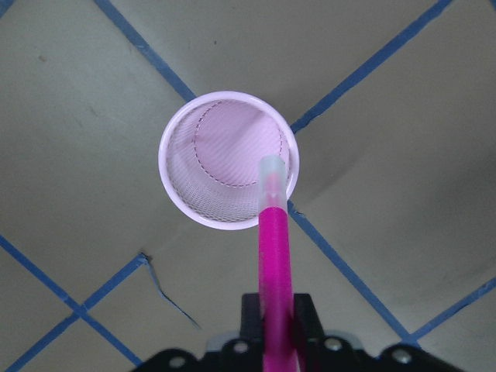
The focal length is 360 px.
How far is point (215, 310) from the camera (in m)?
0.37
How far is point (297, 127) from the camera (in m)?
0.32
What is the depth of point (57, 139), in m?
0.33
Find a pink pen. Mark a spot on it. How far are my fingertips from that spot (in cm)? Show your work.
Where the fingertips would meet: pixel (276, 315), depth ≈ 16.0 cm
Pink pen: pixel (274, 263), depth ≈ 16.8 cm
Ahead = object depth − fingertip depth = 16.8 − 16.0 = 0.8 cm
Right of the fingertips ≈ 0.0 cm
Down from the fingertips ≈ -2.2 cm
Distance = √(ahead² + right² + down²) = √(0.8² + 0.0² + (-2.2)²) = 2.3 cm
